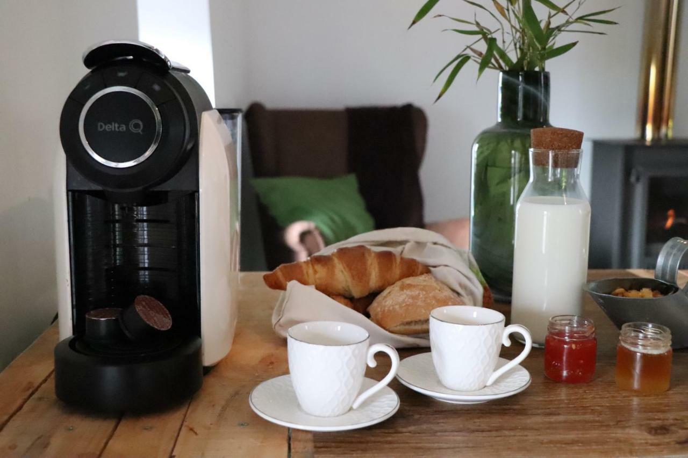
Operator: What distance is the white saucer at pixel <292, 415> from the camera at?
Robot: 86 cm.
Operator: Please estimate how far the croissant at pixel <348, 271> lies from the green glass vase at pixel <503, 173>.
Robot: 22 cm.
Operator: If I'm looking through this camera, how far away is the croissant?
Robot: 106 cm.
Operator: Depth reading at the coffee machine drip tray?
Robot: 87 cm.
Operator: Give the depth of the green glass vase relative to the camera.
Robot: 116 cm.
Operator: Along the viewing direction, how far away is pixel <455, 356>?
Robot: 89 cm.
Operator: From the camera, how far is the glass milk bottle?
Robot: 101 cm.
Operator: Does pixel <100, 285> appear deeper in the image than the beige cloth bread bag?
Robot: No.
